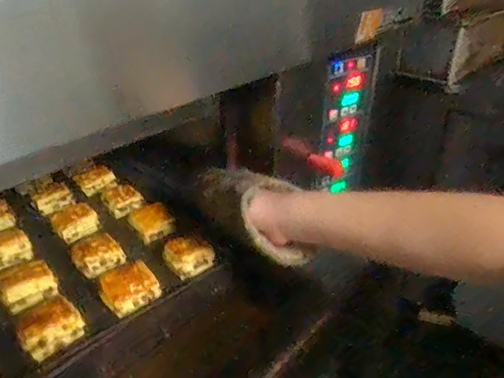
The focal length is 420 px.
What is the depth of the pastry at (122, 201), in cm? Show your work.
Opposite edges: (109, 211), (140, 192)
Physical span ≈ 6.3 cm
Apparent span = √((140 - 109)² + (211 - 192)²) = 36 px
Depth = focal length × physical span / apparent span = 420 × 6.3 / 36 = 73.5 cm
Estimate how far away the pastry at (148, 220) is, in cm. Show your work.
Opposite edges: (135, 230), (170, 213)
Physical span ≈ 6.2 cm
Apparent span = √((170 - 135)² + (230 - 213)²) = 39 px
Depth = focal length × physical span / apparent span = 420 × 6.2 / 39 = 66.8 cm
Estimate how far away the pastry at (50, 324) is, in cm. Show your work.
Opposite edges: (21, 346), (78, 310)
Physical span ≈ 7.9 cm
Apparent span = √((78 - 21)² + (346 - 310)²) = 67 px
Depth = focal length × physical span / apparent span = 420 × 7.9 / 67 = 49.5 cm
